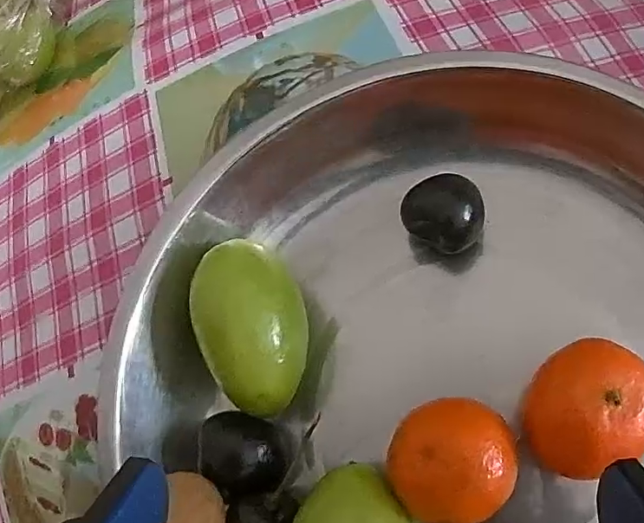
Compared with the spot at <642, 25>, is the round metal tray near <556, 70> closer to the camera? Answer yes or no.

yes

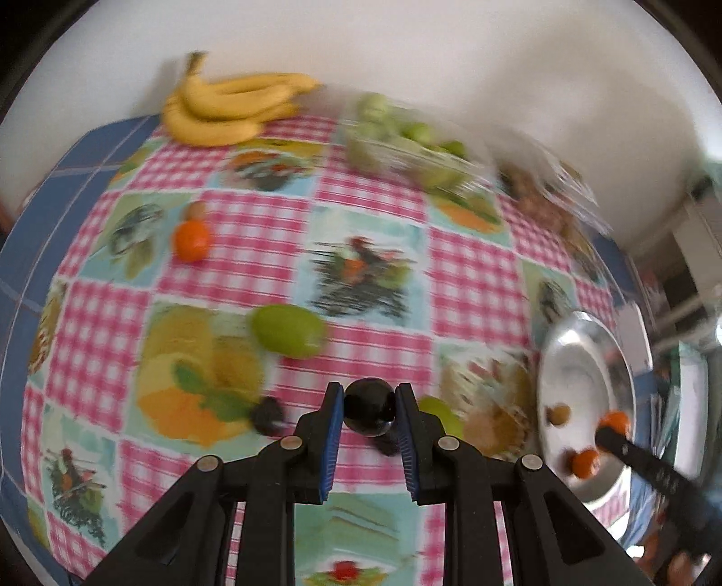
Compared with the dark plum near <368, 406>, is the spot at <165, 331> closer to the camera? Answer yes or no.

no

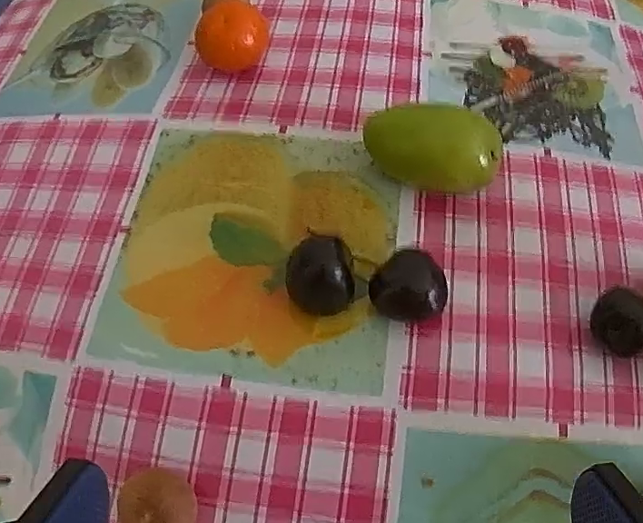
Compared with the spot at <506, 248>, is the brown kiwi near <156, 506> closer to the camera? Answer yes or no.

yes

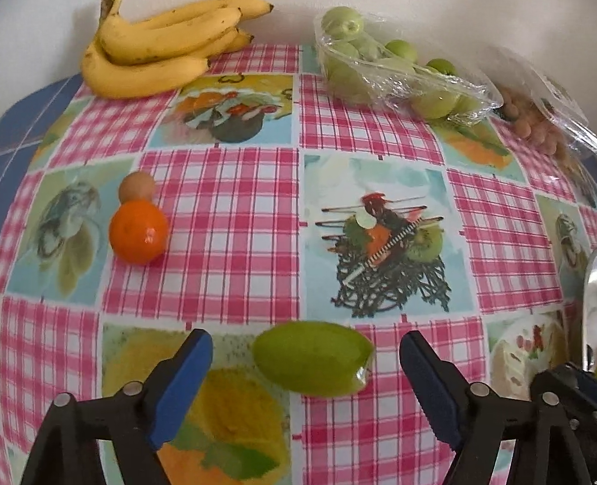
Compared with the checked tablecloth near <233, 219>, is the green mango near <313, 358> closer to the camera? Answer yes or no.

yes

